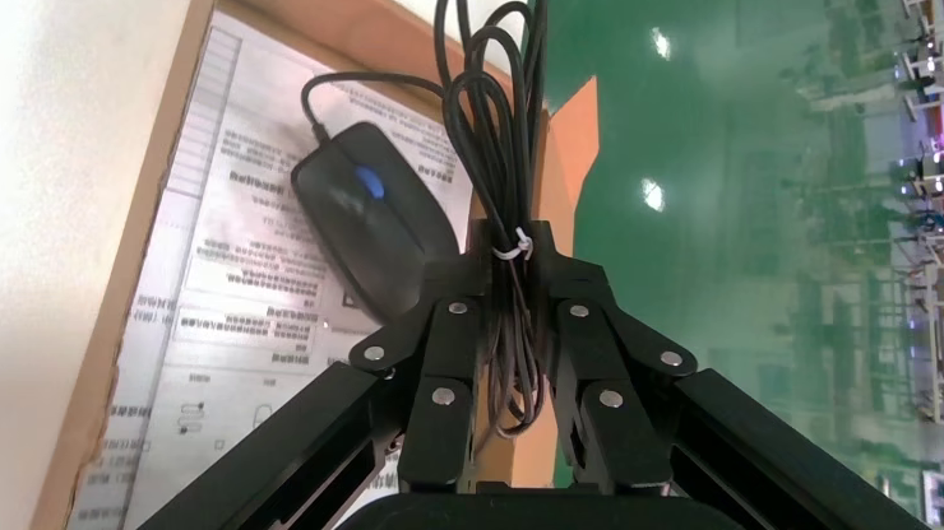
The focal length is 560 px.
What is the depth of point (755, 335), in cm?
218.9
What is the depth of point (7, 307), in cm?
19.1
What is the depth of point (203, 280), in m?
0.230
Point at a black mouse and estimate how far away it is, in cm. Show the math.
Position in the image: (375, 217)
Edges: (325, 257), (423, 183)
Span in pixels = √((423 − 325)² + (257 − 183)²) = 123 px
True span ≈ 6.0 cm
Depth = focal length × true span / span in pixels = 560 × 6.0 / 123 = 27.3 cm
